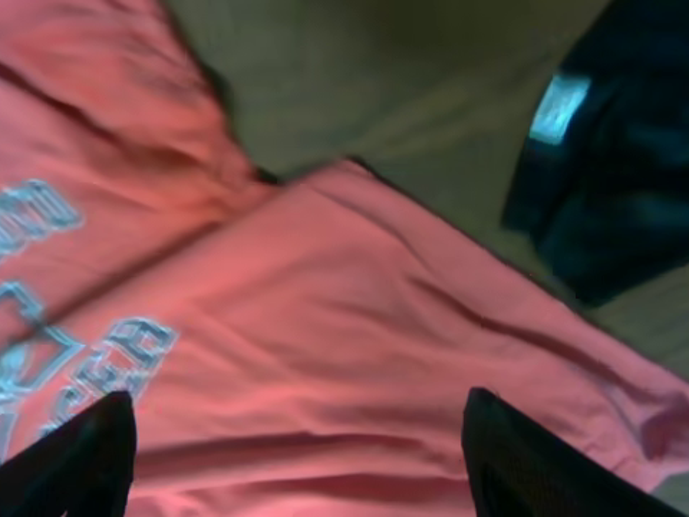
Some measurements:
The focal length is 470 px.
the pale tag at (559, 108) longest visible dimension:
4.7 centimeters
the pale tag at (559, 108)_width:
2.4 centimeters
